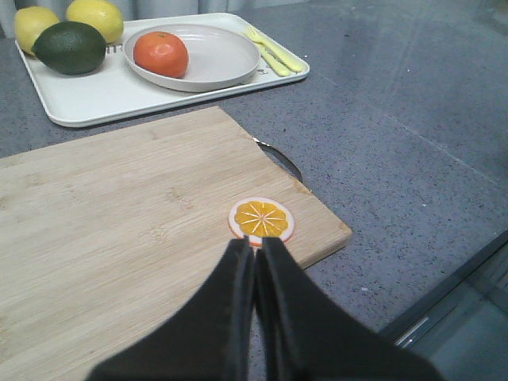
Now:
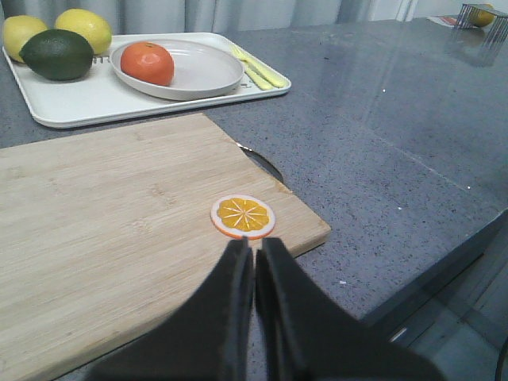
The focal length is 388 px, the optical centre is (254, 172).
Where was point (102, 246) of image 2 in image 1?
[121, 257]
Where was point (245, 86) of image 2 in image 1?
[262, 72]
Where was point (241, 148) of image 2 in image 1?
[258, 143]
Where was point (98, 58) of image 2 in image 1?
[111, 47]
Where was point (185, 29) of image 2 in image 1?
[198, 10]
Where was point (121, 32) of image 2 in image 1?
[133, 17]
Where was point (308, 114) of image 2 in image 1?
[327, 101]
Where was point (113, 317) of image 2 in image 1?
[133, 334]
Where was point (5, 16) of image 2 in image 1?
[17, 7]
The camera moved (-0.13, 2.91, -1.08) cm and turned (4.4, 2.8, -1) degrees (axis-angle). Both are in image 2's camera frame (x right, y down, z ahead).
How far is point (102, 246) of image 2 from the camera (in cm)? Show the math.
Match in image 1: (121, 257)
Lens distortion: small
With the camera's turn undone = (121, 257) rotated by (-4.4, -2.8, 1) degrees = (95, 288)
Parallax in y = 288 - 246 = 42 px
Pixels from centre = 288 - 172 = 116 px
Depth = (focal length · move down - pixels from centre · move ahead) / parallax = (388 · 2.91 - 116 · (-1.08)) / 42 = (1129.08 - (-125.28)) / 42 = 1254.36 / 42 = 29.9 cm
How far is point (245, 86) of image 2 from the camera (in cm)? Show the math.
Match in image 1: (262, 72)
Lens distortion: small
With the camera's turn undone = (262, 72) rotated by (-4.4, -2.8, 1) degrees = (245, 103)
Parallax in y = 103 - 86 = 17 px
Pixels from centre = 103 - 172 = -69 px
Depth = (focal length · move down - pixels from centre · move ahead) / parallax = (388 · 2.91 - (-69) · (-1.08)) / 17 = (1129.08 - 74.52) / 17 = 1054.56 / 17 = 62.0 cm
